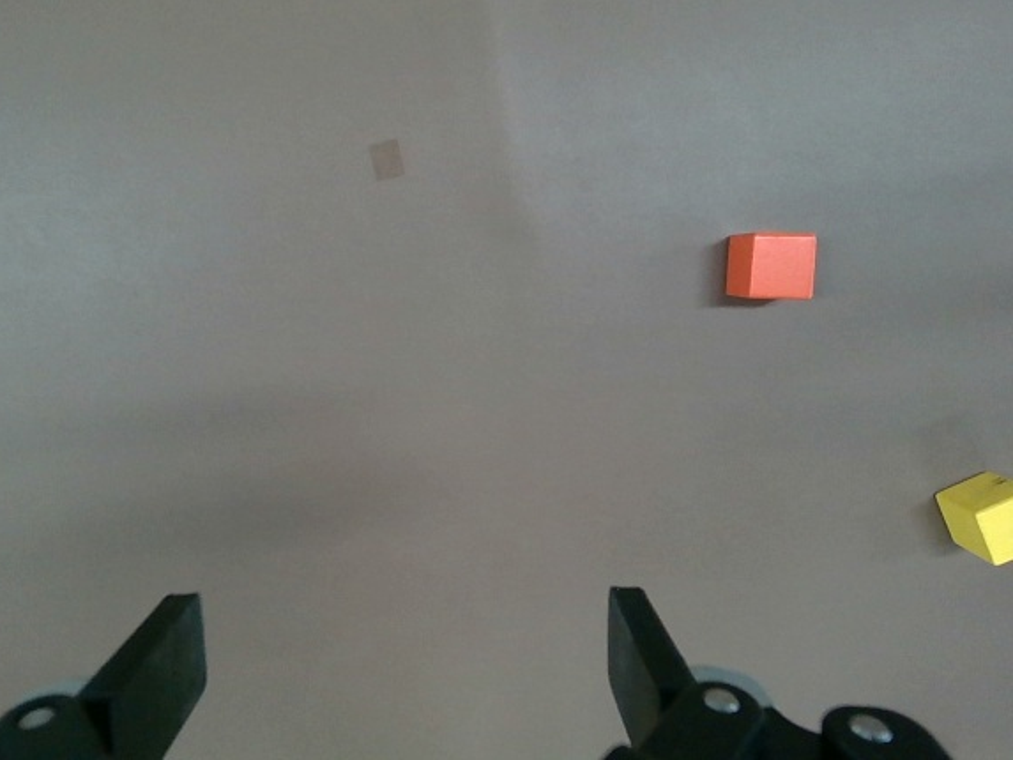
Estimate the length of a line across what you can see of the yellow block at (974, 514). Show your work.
Actual span ≈ 6.2 cm
Opposite edges: (974, 476), (974, 552)
Apparent span = 552 - 476 = 76 px
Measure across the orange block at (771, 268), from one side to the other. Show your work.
Actual span ≈ 4.9 cm
Opposite edges: (771, 232), (771, 297)
Apparent span = 297 - 232 = 65 px
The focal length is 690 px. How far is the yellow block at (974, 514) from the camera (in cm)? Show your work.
Depth = focal length · actual span / apparent span = 690 · 6.2 / 76 = 56.3 cm
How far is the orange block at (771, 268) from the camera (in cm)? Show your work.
Depth = focal length · actual span / apparent span = 690 · 4.9 / 65 = 52.0 cm
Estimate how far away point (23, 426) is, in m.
0.576
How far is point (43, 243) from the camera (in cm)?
55.7
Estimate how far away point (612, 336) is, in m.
0.566
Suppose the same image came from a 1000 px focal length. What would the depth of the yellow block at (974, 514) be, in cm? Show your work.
Depth = focal length · actual span / apparent span = 1000 · 6.2 / 76 = 81.6 cm
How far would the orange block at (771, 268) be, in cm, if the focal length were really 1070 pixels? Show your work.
Depth = focal length · actual span / apparent span = 1070 · 4.9 / 65 = 80.7 cm
